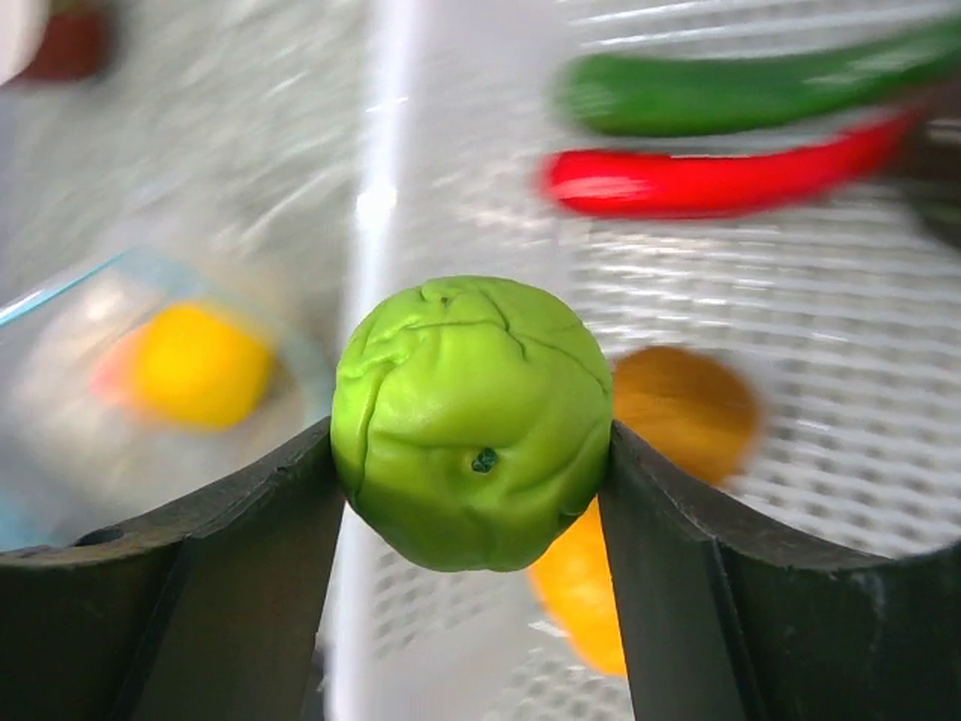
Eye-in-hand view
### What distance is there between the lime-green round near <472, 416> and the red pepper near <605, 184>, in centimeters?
around 16.5 centimeters

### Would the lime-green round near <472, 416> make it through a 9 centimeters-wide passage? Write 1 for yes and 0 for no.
1

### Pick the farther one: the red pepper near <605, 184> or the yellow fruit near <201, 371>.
the yellow fruit

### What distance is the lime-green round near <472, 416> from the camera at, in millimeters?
around 109 millimeters

